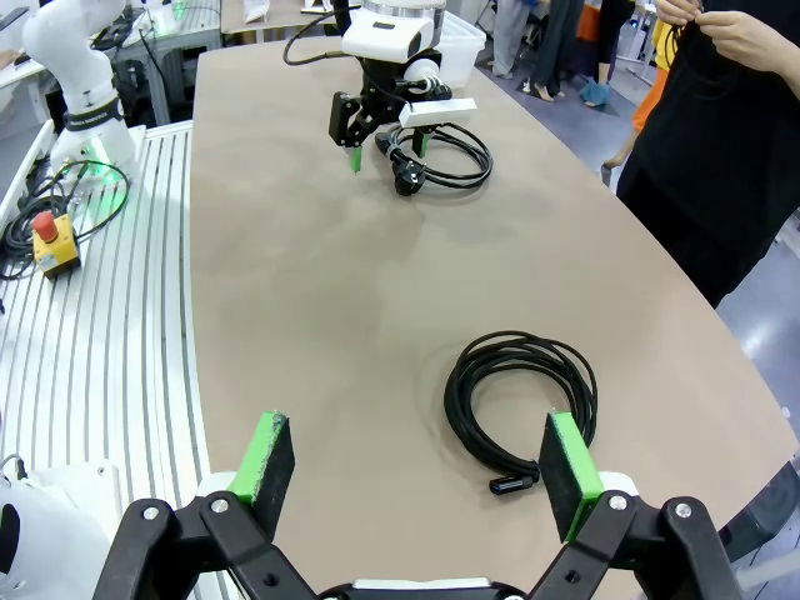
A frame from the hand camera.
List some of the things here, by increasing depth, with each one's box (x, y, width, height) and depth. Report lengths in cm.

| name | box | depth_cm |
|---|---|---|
| coiled black cable | [444, 331, 154, 163] | 40.7 |
| coiled black cable | [665, 21, 76, 80] | 53.2 |
| yellow emergency stop box | [32, 212, 48, 67] | 57.2 |
| coiled black cable | [375, 122, 119, 67] | 60.0 |
| coiled black cable | [0, 159, 130, 122] | 61.3 |
| white plastic bin | [436, 11, 50, 78] | 70.8 |

